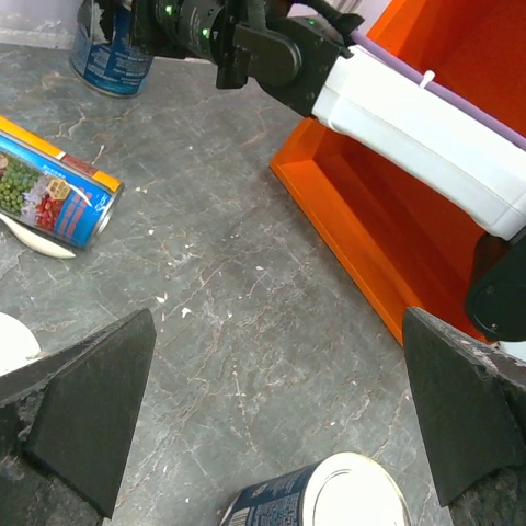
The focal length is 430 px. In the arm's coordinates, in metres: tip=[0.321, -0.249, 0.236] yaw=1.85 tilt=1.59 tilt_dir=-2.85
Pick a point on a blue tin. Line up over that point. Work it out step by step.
Blue tin: pixel (112, 66)
Spot straight below the gripper: (115, 473)
Error right in the image ≈ -0.114 m
Error up in the image ≈ 0.382 m
Image right, in the arm's axes = (cos(yaw), sin(yaw)) = (cos(1.85), sin(1.85)) = (-0.276, 0.961)
Image up, in the arm's axes = (-sin(yaw), cos(yaw)) = (-0.961, -0.276)
Move = error right × image right + error up × image up = -0.114 × (-0.276, 0.961) + 0.382 × (-0.961, -0.276) = (-0.336, -0.215) m
Target = tip + move = (0.321, -0.249) + (-0.336, -0.215) = (-0.015, -0.464) m
Length of the move = √((-0.336)² + (-0.215)²) = 0.399 m
Already lined up (within 0.02 m)? 0.399 ≥ 0.02, so no
